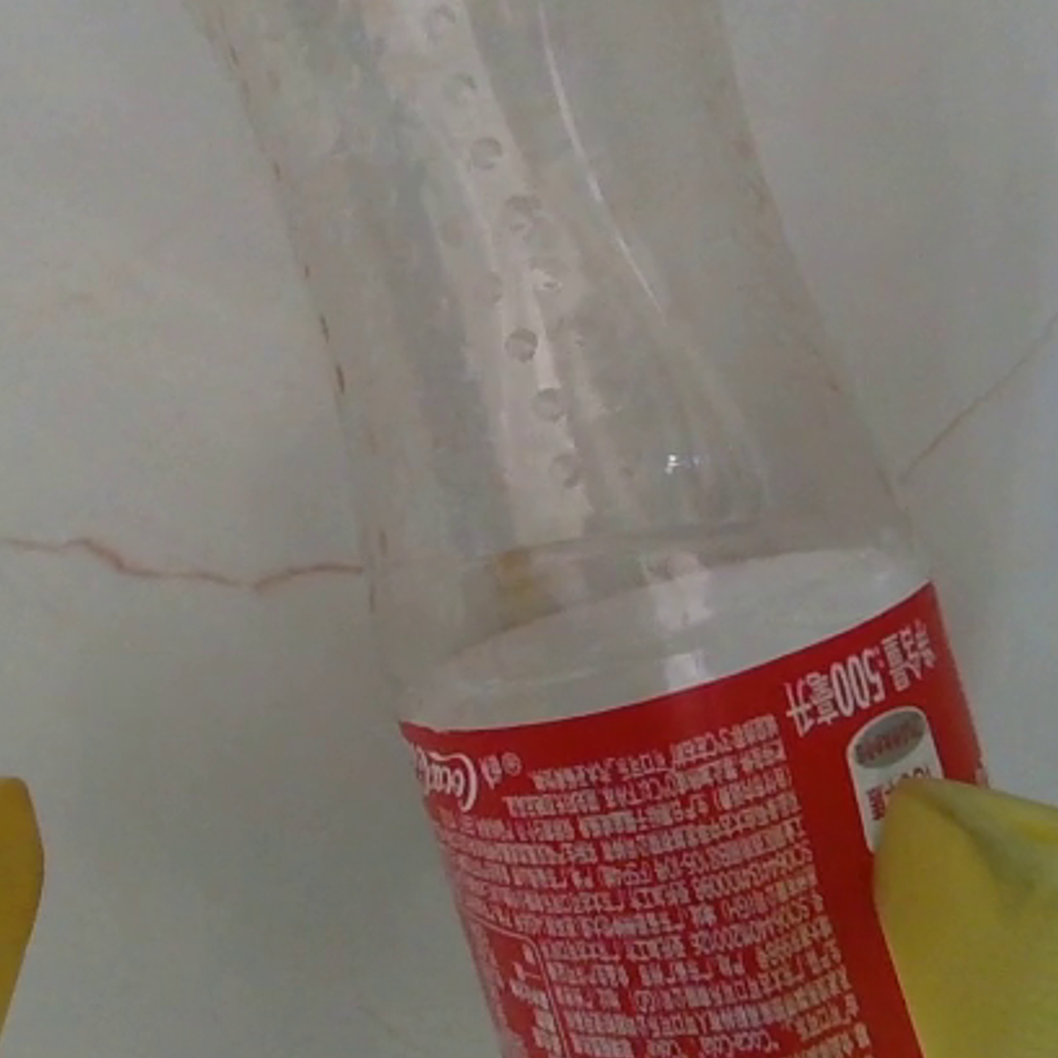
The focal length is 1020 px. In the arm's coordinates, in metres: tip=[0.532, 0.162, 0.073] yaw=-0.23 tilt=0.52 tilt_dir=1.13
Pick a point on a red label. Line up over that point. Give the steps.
Red label: at (686, 857)
Where the gripper would land: (456, 824)
Error right in the picture ≈ 0.020 m
Error up in the picture ≈ -0.001 m
Picture right, in the arm's axes = (cos(yaw), sin(yaw)) = (cos(-0.23), sin(-0.23)) = (0.974, -0.228)
Picture up, in the arm's axes = (-sin(yaw), cos(yaw)) = (0.228, 0.974)
Move = error right · picture right + error up · picture up = 0.020 · (0.974, -0.228) + (-0.001) · (0.228, 0.974) = (0.019, -0.006) m
Target = tip + move = (0.532, 0.162) + (0.019, -0.006) = (0.551, 0.156) m
Length of the move = √(0.019² + (-0.006)²) = 0.01992 m
Lined up to begin with (within 0.02 m)? 0.01992 < 0.02, so yes
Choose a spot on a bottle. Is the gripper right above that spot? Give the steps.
Bottle: at (580, 417)
Where the gripper would land: (456, 824)
Error right in the picture ≈ 0.024 m
Error up in the picture ≈ 0.044 m
Picture right, in the arm's axes = (cos(yaw), sin(yaw)) = (cos(-0.23), sin(-0.23)) = (0.974, -0.228)
Picture up, in the arm's axes = (-sin(yaw), cos(yaw)) = (0.228, 0.974)
Move = error right · picture right + error up · picture up = 0.024 · (0.974, -0.228) + 0.044 · (0.228, 0.974) = (0.033, 0.037) m
Target = tip + move = (0.532, 0.162) + (0.033, 0.037) = (0.565, 0.199) m
Length of the move = √(0.033² + 0.037²) = 0.050 m
Lined up (within 0.02 m)? 0.050 ≥ 0.02, so no
